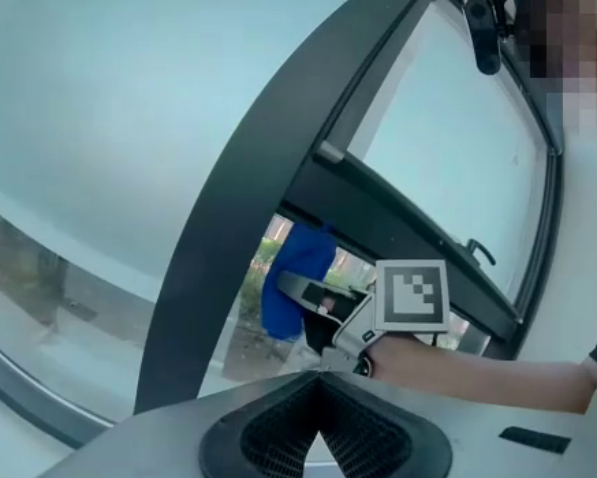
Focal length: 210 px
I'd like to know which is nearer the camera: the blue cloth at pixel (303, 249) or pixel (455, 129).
blue cloth at pixel (303, 249)
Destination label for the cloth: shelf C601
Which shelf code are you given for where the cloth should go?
The cloth should go to shelf C601.
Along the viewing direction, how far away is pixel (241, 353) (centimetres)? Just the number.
37.2
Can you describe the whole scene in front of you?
A dark-framed window with several panes fills most of the view, and some of the glass looks frosted. Near the middle, an arm with a gripper device bearing a black-and-white square marker holds a blue cloth against a lower pane. Part of my own gripper shows along the bottom edge, and a pixelated patch covers the top right corner.
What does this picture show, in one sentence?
An arm with a gripper device is holding a blue cloth against the glass of a dark-framed window.
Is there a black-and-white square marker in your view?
Yes, there is.
